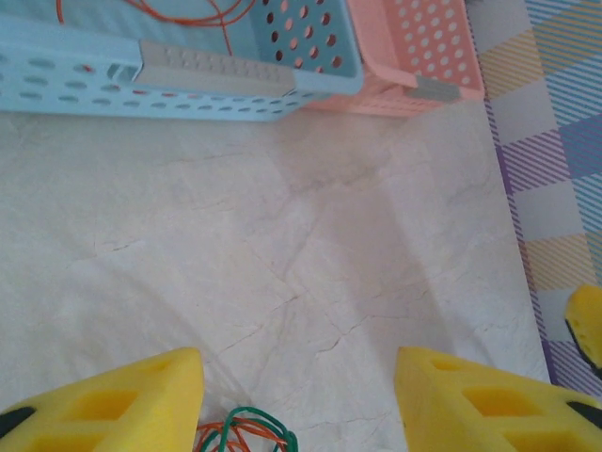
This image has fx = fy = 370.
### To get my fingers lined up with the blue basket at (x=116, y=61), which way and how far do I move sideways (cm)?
Left by 6.4 centimeters.

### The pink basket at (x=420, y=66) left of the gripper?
Nope.

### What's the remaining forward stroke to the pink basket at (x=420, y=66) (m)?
0.381 meters.

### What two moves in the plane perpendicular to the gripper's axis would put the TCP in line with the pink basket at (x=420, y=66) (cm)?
Right by 14.1 centimeters and up by 5.4 centimeters.

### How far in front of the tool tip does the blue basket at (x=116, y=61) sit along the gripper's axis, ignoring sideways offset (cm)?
7.4 centimeters.

